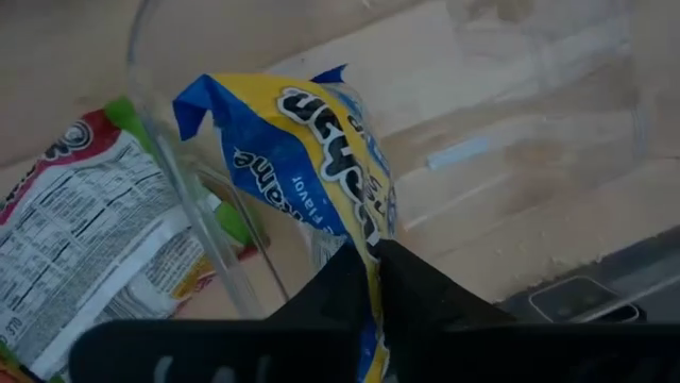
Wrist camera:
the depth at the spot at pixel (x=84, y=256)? 6.5 inches
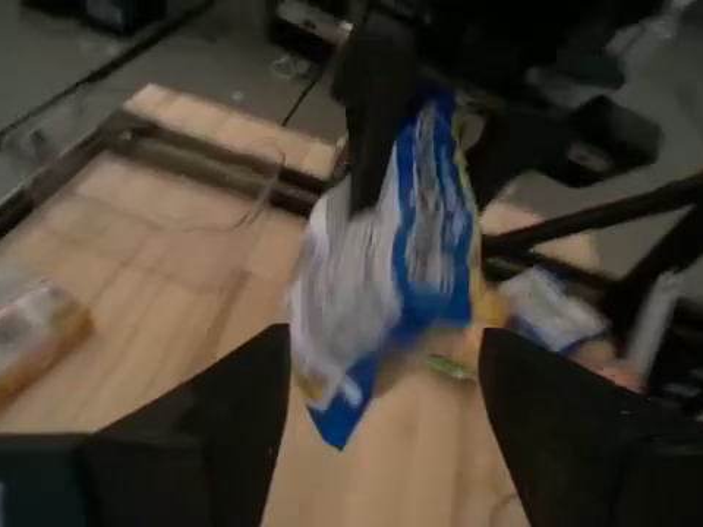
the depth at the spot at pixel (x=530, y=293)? 23.3 inches
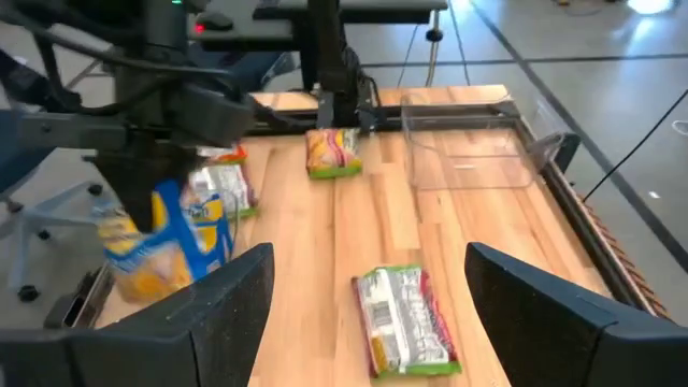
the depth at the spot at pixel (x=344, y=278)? 20.3 inches
